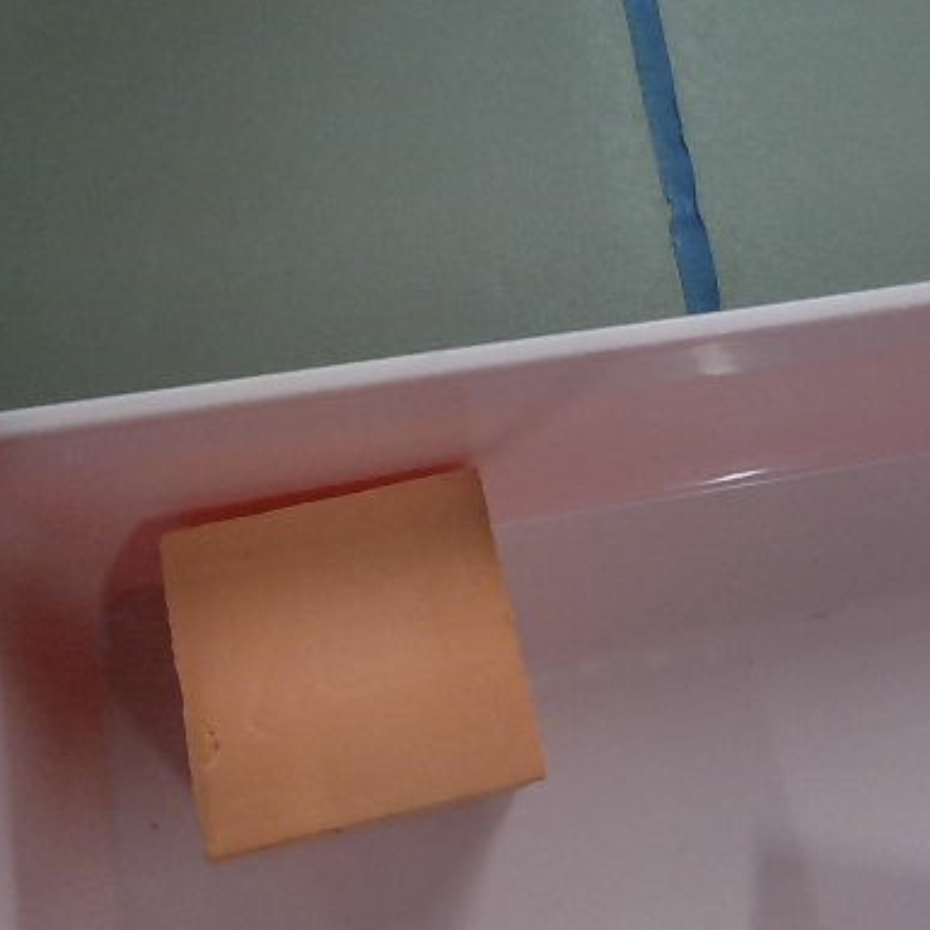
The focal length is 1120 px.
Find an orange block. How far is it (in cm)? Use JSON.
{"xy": [356, 692], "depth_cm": 20.6}
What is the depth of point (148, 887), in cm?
24.8
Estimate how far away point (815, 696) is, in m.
0.274
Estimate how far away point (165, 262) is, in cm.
29.4
